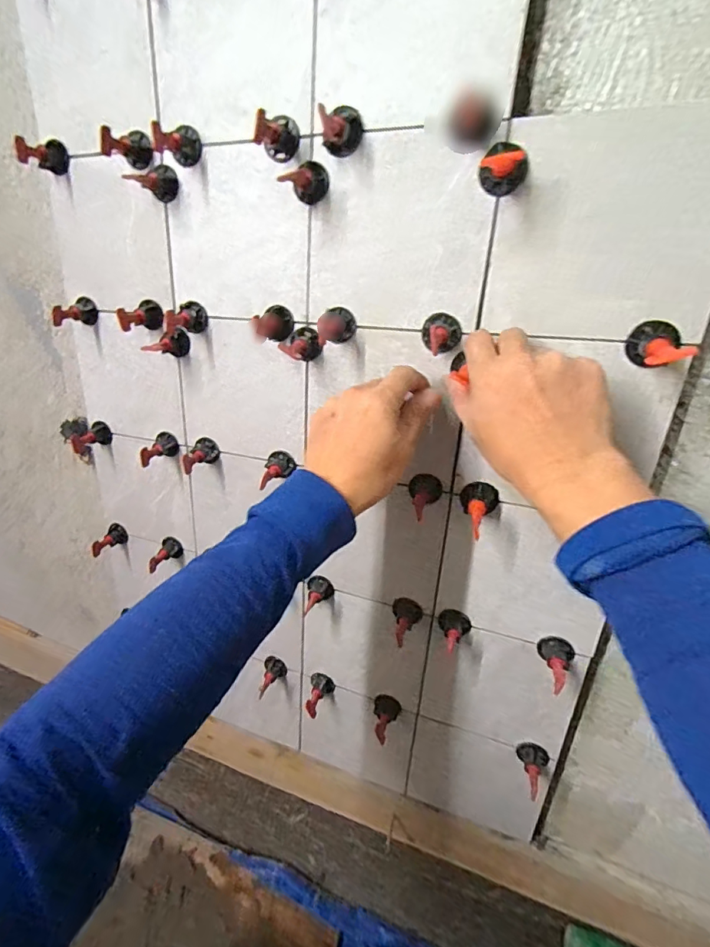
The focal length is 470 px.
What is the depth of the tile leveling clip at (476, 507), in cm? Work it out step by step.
Edge pixels: (478, 481), (478, 539)
Real span ≈ 5.3 cm
Span in pixels = 539 - 481 = 58 px
Depth = focal length * real span / span in pixels = 470 * 5.3 / 58 = 42.9 cm
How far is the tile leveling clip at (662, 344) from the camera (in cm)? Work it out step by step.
Edge pixels: (626, 357), (698, 345)
Real span ≈ 5.2 cm
Span in pixels = sqrt((698 - 626)^2 + (357 - 345)^2) = 73 px
Depth = focal length * real span / span in pixels = 470 * 5.2 / 73 = 33.5 cm
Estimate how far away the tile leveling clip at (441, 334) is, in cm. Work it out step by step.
Edge pixels: (438, 312), (438, 355)
Real span ≈ 3.6 cm
Span in pixels = 355 - 312 = 43 px
Depth = focal length * real span / span in pixels = 470 * 3.6 / 43 = 39.3 cm
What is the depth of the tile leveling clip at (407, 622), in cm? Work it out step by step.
Edge pixels: (396, 598), (401, 647)
Real span ≈ 5.2 cm
Span in pixels = sqrt((401 - 396)^2 + (647 - 598)^2) = 49 px
Depth = focal length * real span / span in pixels = 470 * 5.2 / 49 = 49.9 cm
